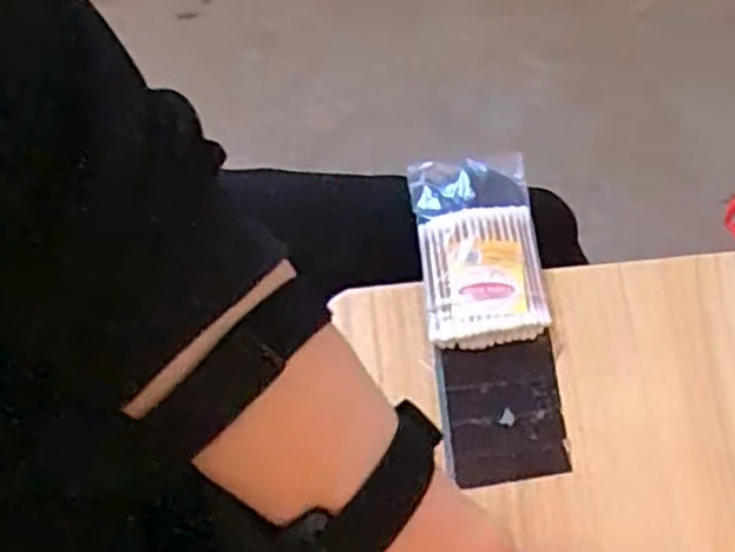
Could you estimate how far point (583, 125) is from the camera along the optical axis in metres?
1.20

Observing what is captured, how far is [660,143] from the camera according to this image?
114.2cm

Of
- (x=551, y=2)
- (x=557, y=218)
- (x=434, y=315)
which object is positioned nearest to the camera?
(x=434, y=315)

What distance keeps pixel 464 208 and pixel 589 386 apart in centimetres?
11.8

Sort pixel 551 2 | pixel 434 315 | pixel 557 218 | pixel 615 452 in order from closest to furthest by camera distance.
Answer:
pixel 615 452 → pixel 434 315 → pixel 557 218 → pixel 551 2

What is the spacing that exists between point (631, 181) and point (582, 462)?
81.7 centimetres

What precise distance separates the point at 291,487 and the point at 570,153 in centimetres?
100.8

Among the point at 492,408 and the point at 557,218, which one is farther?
the point at 557,218

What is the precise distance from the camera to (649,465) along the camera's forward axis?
15.14 inches

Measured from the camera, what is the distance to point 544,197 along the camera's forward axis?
0.59 metres

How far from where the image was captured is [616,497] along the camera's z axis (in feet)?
1.25

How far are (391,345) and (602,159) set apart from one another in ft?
2.74

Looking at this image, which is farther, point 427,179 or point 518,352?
point 427,179

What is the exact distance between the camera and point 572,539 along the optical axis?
0.38 metres

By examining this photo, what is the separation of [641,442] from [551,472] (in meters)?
0.05

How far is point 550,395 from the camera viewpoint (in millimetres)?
410

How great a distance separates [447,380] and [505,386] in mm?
30

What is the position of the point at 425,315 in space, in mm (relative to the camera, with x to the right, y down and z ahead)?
(32, 21, 433)

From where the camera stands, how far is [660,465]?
38.4 cm

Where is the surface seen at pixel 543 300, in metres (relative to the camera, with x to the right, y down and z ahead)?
(0.094, 0.013, 0.427)

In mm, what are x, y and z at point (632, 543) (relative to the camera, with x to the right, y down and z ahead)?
(123, 123, 371)

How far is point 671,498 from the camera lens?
1.233 ft
